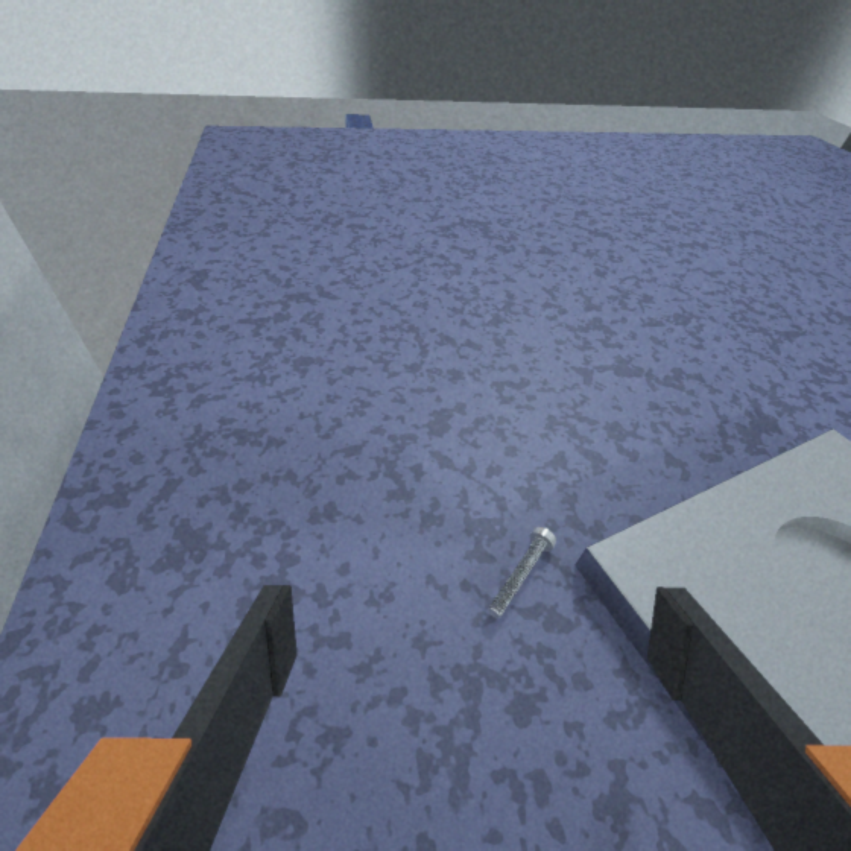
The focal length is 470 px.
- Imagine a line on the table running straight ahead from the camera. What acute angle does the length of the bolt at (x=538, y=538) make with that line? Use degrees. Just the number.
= 33
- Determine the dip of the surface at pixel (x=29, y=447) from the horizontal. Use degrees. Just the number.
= 90
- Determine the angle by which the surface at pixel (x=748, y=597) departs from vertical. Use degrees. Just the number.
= 90
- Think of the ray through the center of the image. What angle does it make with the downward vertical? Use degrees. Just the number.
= 42
